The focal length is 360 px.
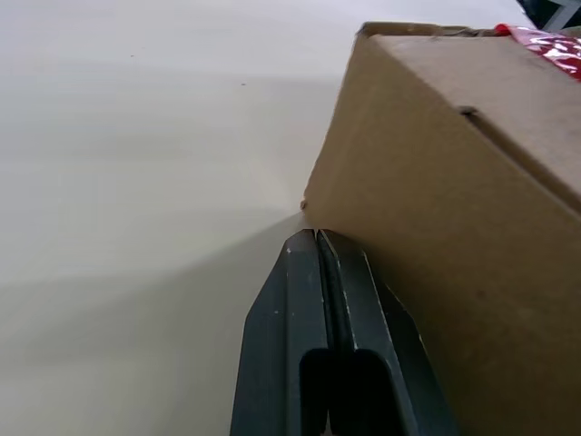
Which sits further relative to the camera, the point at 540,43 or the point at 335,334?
the point at 540,43

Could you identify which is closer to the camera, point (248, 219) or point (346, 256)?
point (346, 256)

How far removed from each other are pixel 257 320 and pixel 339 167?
0.046 meters

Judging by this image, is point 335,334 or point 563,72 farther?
point 563,72

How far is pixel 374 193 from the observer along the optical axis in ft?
0.261

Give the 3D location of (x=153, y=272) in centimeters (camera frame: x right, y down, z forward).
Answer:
(-3.5, 1.4, 9.3)

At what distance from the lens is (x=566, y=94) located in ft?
0.262

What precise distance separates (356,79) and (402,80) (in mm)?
13

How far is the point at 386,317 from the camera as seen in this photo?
62 millimetres

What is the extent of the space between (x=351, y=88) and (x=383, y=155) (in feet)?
0.059

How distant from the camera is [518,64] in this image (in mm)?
87

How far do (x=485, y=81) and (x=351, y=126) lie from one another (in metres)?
0.028

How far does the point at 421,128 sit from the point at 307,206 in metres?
0.052

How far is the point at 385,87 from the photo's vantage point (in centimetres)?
7.2

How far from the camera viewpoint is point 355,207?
8.7 cm

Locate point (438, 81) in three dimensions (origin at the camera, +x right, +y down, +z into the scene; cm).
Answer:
(2.8, -2.6, 6.6)

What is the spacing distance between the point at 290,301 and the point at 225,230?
49mm

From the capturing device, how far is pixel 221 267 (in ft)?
0.321

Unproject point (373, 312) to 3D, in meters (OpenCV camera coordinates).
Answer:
(0.015, 0.016, 0.062)

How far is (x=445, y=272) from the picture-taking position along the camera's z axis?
0.219ft

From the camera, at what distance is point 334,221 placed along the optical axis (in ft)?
0.322
